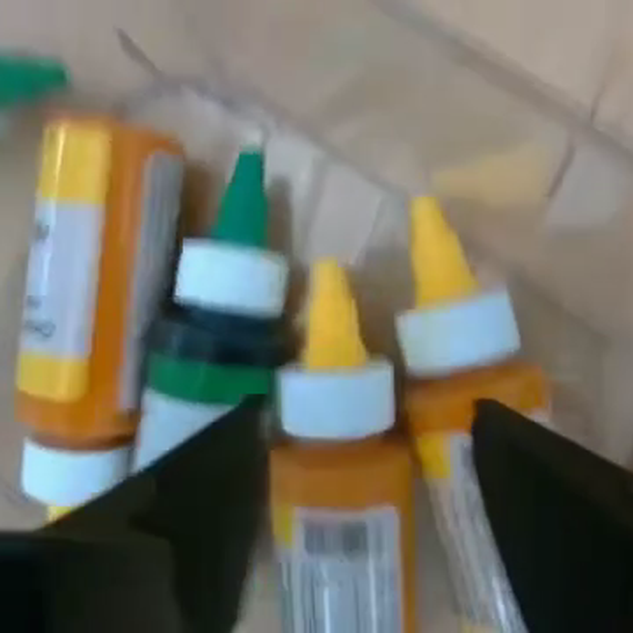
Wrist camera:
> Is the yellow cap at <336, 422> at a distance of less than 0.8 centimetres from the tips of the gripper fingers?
nope
